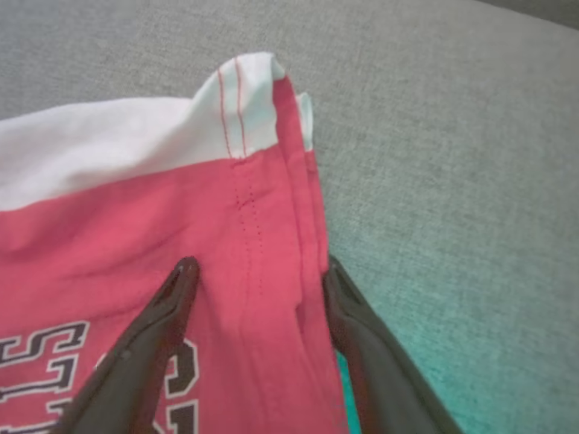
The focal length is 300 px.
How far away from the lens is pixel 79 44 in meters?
0.12

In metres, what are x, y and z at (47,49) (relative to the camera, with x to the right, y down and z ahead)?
(-0.107, -0.076, 0.123)

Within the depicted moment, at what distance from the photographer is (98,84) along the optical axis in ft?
0.39

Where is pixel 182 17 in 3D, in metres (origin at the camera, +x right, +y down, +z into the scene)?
(-0.048, -0.090, 0.135)

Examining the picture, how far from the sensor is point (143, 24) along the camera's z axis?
13.1 cm

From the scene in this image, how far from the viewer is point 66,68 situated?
0.12 metres

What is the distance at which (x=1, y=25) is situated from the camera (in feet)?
0.41

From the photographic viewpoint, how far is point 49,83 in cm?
11.8

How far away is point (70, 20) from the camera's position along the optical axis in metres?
0.13

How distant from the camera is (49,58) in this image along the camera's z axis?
122 millimetres

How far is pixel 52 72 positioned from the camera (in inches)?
4.73

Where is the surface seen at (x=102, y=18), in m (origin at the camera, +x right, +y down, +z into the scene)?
(-0.085, -0.091, 0.130)
